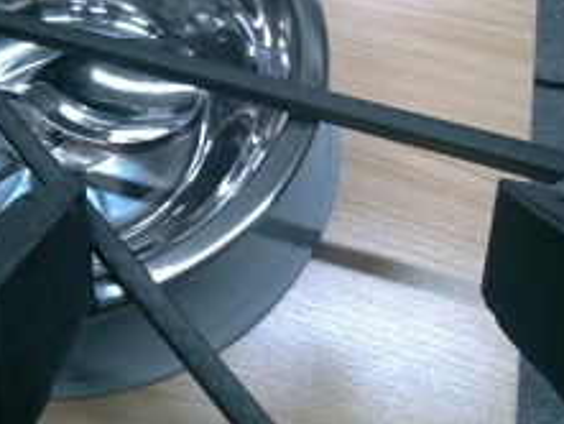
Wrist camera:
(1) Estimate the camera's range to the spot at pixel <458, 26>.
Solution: approx. 0.206 m
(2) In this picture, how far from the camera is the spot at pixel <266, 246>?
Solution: approx. 0.160 m
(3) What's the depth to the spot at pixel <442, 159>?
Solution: approx. 0.183 m
